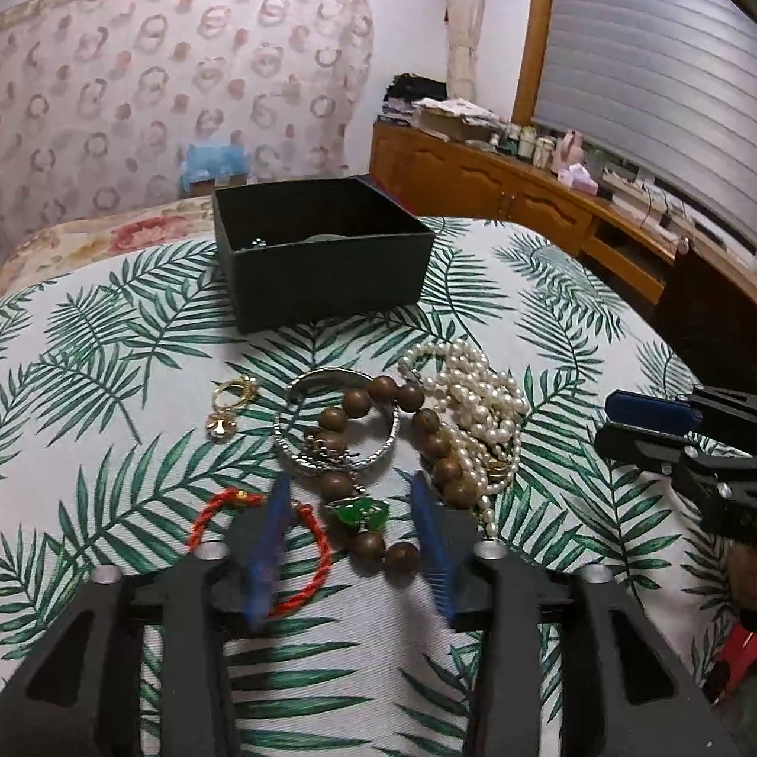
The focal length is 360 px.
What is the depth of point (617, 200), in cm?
112.2
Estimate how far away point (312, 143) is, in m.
1.756
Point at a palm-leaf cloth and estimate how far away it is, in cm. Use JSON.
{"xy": [57, 355], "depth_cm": 18.7}
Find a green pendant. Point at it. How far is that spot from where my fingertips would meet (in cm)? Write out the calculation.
Where the fingertips would meet: at (351, 485), depth: about 13.1 cm
Green pendant: at (360, 513), depth: about 13.2 cm
Forward = object depth - fingertip depth = 13.2 - 13.1 = 0.1 cm
Right of the fingertips: about 0.3 cm
Down from the fingertips: about 1.2 cm
Distance = sqrt(forward^2 + right^2 + down^2) = sqrt(0.1^2 + 0.3^2 + 1.2^2) = 1.2 cm
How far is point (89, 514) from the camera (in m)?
0.126
